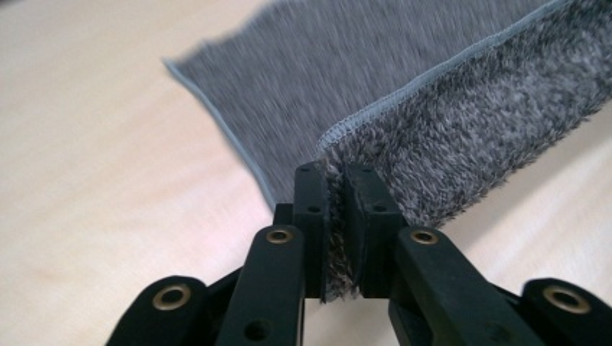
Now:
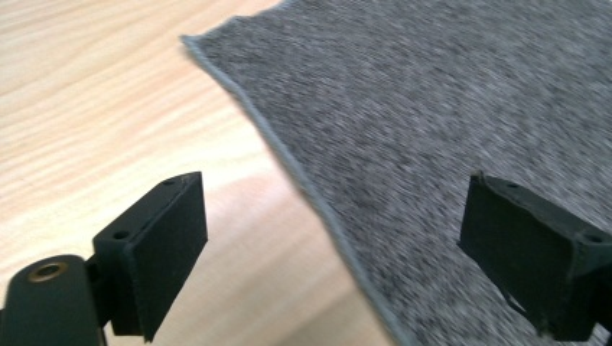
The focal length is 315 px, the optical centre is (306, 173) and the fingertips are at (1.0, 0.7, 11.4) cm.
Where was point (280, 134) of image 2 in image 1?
[229, 123]
